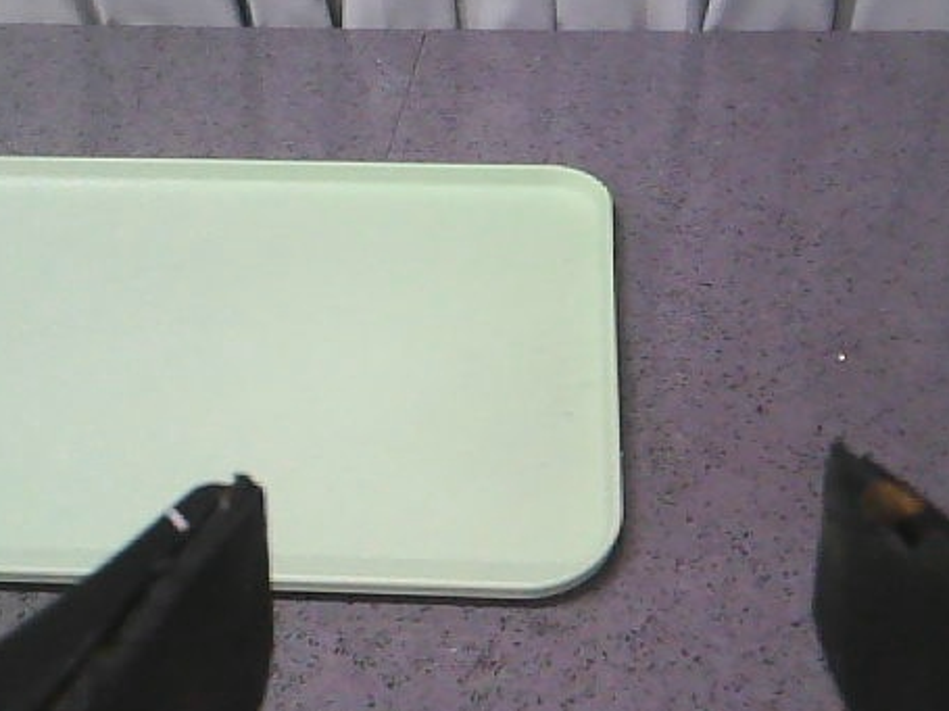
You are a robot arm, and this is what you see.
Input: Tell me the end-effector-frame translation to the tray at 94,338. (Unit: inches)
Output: Left: 7.6 inches, down: 4.7 inches, forward: 12.6 inches.
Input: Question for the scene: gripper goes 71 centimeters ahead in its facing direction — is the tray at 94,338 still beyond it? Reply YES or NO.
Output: NO.
